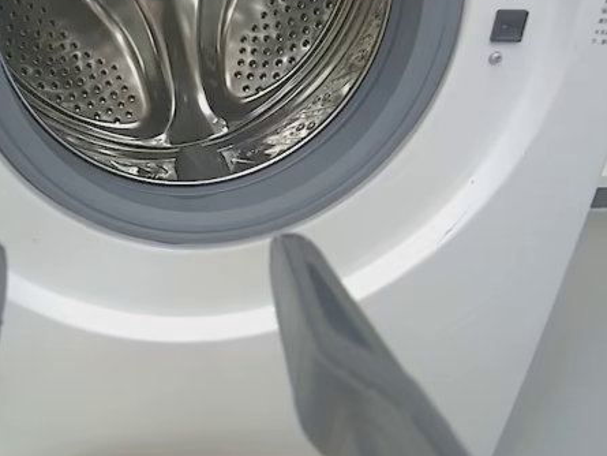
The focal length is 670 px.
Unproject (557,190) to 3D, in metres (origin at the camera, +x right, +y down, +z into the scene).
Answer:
(0.188, -0.029, 0.550)

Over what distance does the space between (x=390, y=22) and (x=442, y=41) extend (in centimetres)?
3.9

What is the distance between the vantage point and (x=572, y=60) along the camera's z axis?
495mm

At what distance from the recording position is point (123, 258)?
503mm

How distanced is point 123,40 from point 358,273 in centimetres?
43.6

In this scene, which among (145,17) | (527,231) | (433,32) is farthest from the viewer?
(145,17)

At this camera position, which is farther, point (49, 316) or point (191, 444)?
point (191, 444)

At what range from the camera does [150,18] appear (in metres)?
0.79

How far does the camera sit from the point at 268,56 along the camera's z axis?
0.84 meters

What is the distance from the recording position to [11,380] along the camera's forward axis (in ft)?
1.67

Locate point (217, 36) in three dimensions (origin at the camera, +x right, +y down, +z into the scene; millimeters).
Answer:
(-106, -237, 816)

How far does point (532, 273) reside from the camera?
590 millimetres

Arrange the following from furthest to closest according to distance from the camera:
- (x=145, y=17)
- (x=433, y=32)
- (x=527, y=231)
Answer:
(x=145, y=17)
(x=527, y=231)
(x=433, y=32)

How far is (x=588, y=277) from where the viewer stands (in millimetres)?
1167

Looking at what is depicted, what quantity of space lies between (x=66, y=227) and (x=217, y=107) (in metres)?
0.44

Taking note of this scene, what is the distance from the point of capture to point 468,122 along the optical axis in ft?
1.71

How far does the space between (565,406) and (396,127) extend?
54.8 cm

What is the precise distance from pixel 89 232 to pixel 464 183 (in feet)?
0.95

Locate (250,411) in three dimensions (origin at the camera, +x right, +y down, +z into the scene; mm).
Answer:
(-48, 162, 594)

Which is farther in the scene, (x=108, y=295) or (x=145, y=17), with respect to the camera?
(x=145, y=17)

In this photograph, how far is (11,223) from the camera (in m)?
0.46

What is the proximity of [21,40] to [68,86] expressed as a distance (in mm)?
81

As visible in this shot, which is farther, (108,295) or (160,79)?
(160,79)
